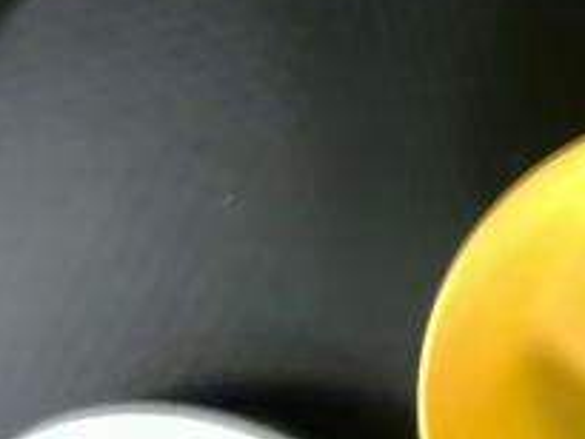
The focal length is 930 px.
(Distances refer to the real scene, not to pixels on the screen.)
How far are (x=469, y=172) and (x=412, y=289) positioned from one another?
1.32 inches

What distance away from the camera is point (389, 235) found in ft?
0.764

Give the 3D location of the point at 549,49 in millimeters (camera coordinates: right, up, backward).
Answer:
(59, 39, -208)

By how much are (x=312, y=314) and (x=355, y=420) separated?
0.100 feet

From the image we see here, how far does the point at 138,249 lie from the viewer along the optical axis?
0.265 m

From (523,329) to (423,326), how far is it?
0.033m

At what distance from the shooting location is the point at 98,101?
26.3cm

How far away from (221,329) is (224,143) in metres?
0.050

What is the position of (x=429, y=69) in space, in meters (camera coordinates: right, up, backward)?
(0.033, 0.036, -0.222)

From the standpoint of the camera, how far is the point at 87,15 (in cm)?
26.0

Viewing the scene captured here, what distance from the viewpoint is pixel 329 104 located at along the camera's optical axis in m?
0.234

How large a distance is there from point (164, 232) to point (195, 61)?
46 mm

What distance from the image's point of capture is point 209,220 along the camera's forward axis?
0.254m

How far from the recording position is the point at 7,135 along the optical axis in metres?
0.277

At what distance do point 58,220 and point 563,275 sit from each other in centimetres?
14.2

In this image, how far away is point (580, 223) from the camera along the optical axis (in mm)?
197

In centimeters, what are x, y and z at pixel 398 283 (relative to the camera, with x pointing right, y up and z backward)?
(2.7, -1.6, -23.4)

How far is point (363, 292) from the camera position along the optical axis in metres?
0.239
